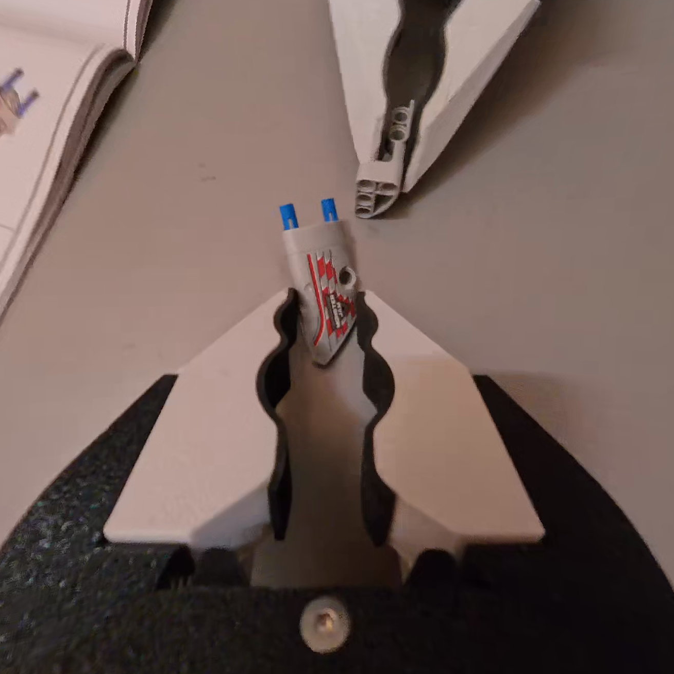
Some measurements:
From the look of it, the spot at pixel column 127, row 546 is 0.06 metres from the camera.
From the viewpoint of this photo, the spot at pixel column 396, row 461 is 0.08 metres away.
The spot at pixel column 581, row 10 and the spot at pixel column 370, row 220 differ in depth, and the closer of them is the spot at pixel column 370, row 220.
Along the camera's viewing axis, the spot at pixel column 284, row 67 is 0.18 metres out.
In the real scene, the spot at pixel column 127, row 546 and the spot at pixel column 396, row 461 are separated by 0.05 metres, point to point.
The depth of the spot at pixel column 486, row 241 is 0.16 metres.
